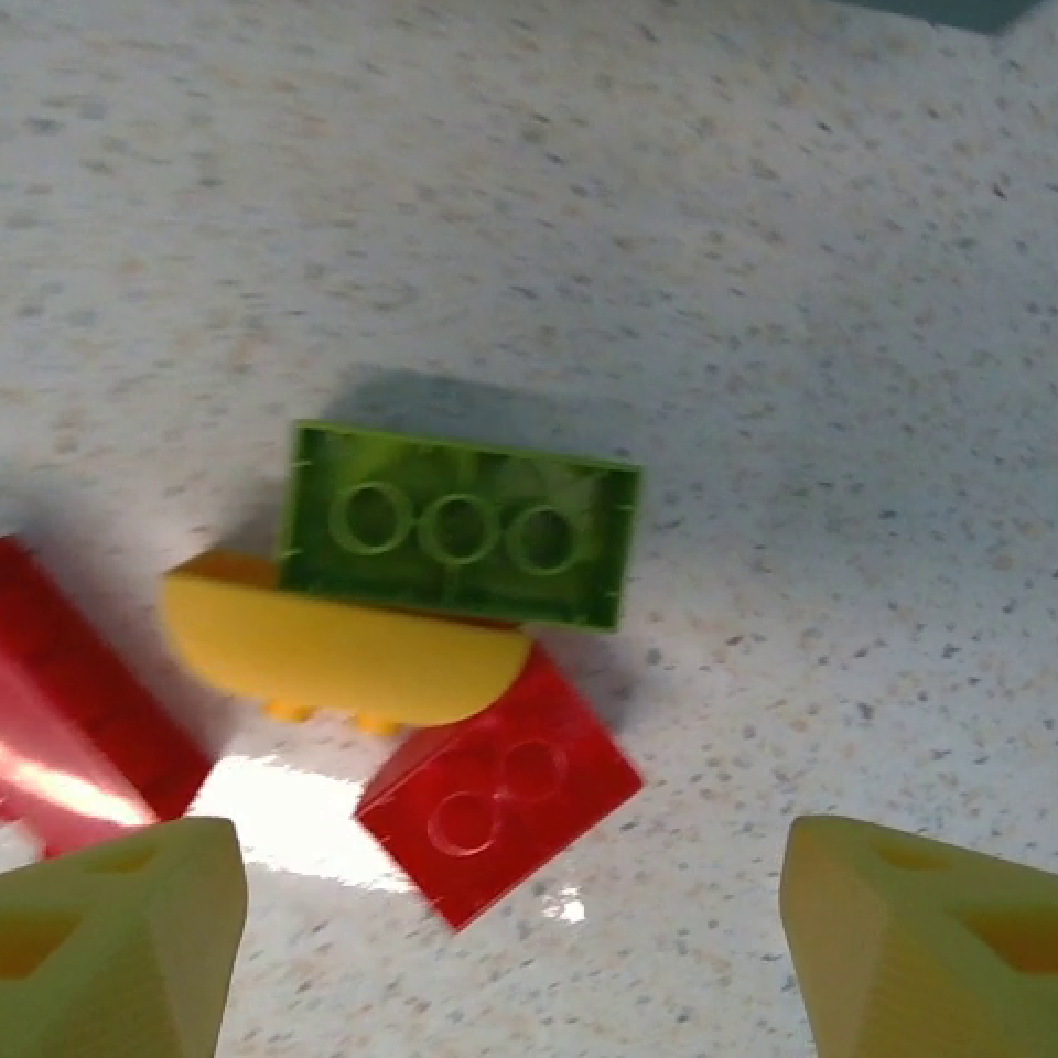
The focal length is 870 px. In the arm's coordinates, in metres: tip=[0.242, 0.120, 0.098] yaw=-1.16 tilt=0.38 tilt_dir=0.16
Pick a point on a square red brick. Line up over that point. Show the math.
Square red brick: at (497, 805)
Going straight down, the gripper lands at: (477, 705)
Gap right in the picture ≈ 0.004 m
Gap up in the picture ≈ -0.023 m
Picture right, in the arm's axes = (cos(yaw), sin(yaw)) = (cos(-1.16), sin(-1.16)) = (0.399, -0.917)
Picture up, in the arm's axes = (-sin(yaw), cos(yaw)) = (0.917, 0.399)
Move = gap right * picture right + gap up * picture up = 0.004 * (0.399, -0.917) + (-0.023) * (0.917, 0.399) = (-0.019, -0.013) m
Goal = tip + move = (0.242, 0.120) + (-0.019, -0.013) = (0.223, 0.107) m
Distance to move = sqrt((-0.019)^2 + (-0.013)^2) = 0.023 m
Lined up before the move (within 0.02 m)? 0.023 >= 0.02, so no
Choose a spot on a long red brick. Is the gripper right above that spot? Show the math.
Long red brick: at (23, 695)
Going straight down, the gripper lands at: (477, 705)
Gap right in the picture ≈ -0.077 m
Gap up in the picture ≈ 0.004 m
Picture right, in the arm's axes = (cos(yaw), sin(yaw)) = (cos(-1.16), sin(-1.16)) = (0.399, -0.917)
Picture up, in the arm's axes = (-sin(yaw), cos(yaw)) = (0.917, 0.399)
Move = gap right * picture right + gap up * picture up = -0.077 * (0.399, -0.917) + 0.004 * (0.917, 0.399) = (-0.027, 0.072) m
Goal = tip + move = (0.242, 0.120) + (-0.027, 0.072) = (0.215, 0.192) m
Distance to move = sqrt((-0.027)^2 + 0.072^2) = 0.077 m
Lined up (within 0.02 m)? 0.077 >= 0.02, so no
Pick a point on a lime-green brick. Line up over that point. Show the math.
Lime-green brick: at (459, 525)
Going straight down, the gripper lands at: (477, 705)
Gap right in the picture ≈ -0.002 m
Gap up in the picture ≈ 0.030 m
Picture right, in the arm's axes = (cos(yaw), sin(yaw)) = (cos(-1.16), sin(-1.16)) = (0.399, -0.917)
Picture up, in the arm's axes = (-sin(yaw), cos(yaw)) = (0.917, 0.399)
Move = gap right * picture right + gap up * picture up = -0.002 * (0.399, -0.917) + 0.030 * (0.917, 0.399) = (0.027, 0.014) m
Goal = tip + move = (0.242, 0.120) + (0.027, 0.014) = (0.269, 0.134) m
Distance to move = sqrt(0.027^2 + 0.014^2) = 0.030 m
Lined up before the move (within 0.02 m)? 0.030 >= 0.02, so no
